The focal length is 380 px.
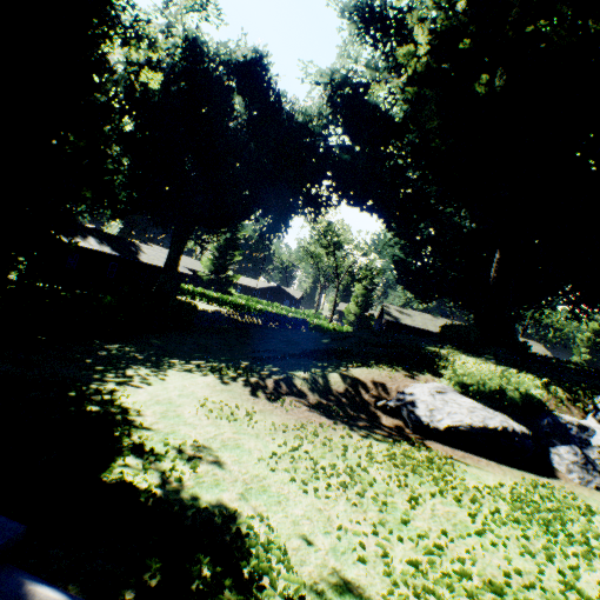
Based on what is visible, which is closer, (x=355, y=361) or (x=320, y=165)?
(x=355, y=361)

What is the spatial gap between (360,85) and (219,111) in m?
13.7

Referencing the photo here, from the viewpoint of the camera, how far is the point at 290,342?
23295 mm

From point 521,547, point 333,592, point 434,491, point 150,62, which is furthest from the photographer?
point 150,62

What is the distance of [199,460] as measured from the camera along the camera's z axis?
6.16 metres

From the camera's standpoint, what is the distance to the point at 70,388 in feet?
28.5

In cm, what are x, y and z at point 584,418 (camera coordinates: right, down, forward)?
(955, 392, 1343)

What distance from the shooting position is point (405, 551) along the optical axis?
5.33 m

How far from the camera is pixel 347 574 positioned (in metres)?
4.50

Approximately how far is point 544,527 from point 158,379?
9.18 meters

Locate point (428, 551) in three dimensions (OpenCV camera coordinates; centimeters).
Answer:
(171, 335, 540)

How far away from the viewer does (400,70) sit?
1126 inches

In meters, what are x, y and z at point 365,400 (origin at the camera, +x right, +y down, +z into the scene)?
(2.08, 3.21, 12.58)

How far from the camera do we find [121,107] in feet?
97.7

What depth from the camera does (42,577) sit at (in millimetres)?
3243

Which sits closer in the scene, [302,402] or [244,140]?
[302,402]

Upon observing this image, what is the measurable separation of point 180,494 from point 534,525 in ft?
21.2

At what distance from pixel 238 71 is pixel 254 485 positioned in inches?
1359

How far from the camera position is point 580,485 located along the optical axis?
10.8 meters

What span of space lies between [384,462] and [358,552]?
3.52 m

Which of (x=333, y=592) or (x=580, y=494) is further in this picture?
(x=580, y=494)

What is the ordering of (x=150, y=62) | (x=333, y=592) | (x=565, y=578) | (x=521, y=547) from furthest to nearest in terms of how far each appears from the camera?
1. (x=150, y=62)
2. (x=521, y=547)
3. (x=565, y=578)
4. (x=333, y=592)

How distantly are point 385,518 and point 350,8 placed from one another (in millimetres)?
36087
